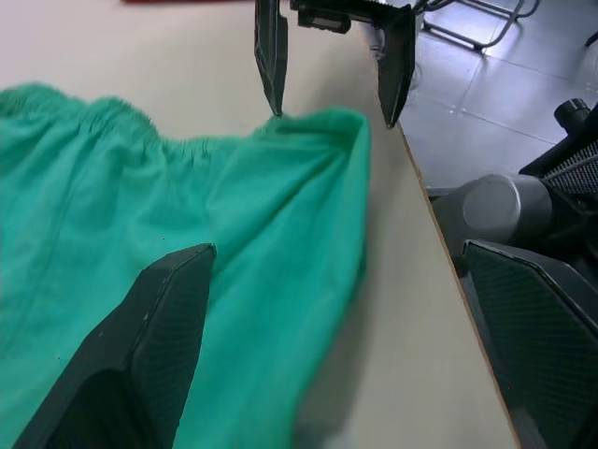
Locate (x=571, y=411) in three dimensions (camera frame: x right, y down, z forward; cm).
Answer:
(4.8, 3.3, 6.3)

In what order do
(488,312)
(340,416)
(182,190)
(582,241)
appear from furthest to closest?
1. (582,241)
2. (182,190)
3. (340,416)
4. (488,312)

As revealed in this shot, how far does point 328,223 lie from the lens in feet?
0.677

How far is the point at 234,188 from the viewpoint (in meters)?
0.217

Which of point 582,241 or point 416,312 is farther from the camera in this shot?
point 582,241

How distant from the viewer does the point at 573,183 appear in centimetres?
39.7

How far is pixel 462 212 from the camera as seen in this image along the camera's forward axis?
0.440 meters

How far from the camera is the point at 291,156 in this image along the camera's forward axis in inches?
8.89

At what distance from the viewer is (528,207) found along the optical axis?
374mm

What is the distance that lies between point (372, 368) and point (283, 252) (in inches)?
2.79

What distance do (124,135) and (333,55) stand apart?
174mm

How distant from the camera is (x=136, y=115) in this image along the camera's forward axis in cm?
24.7

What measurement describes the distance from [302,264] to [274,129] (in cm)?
9.2

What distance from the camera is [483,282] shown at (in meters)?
0.092

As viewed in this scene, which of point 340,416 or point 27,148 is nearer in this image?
point 340,416

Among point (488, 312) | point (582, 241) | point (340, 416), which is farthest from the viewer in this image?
point (582, 241)

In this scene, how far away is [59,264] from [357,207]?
160mm

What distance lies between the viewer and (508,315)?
0.081m

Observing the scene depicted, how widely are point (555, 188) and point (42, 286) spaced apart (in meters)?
0.452

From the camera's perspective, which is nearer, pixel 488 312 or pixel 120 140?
pixel 488 312

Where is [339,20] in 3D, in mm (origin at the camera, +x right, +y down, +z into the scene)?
(27, -128, 231)

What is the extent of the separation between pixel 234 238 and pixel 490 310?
5.33 inches

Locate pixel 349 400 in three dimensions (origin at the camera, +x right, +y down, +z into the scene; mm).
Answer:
(23, 78, 161)
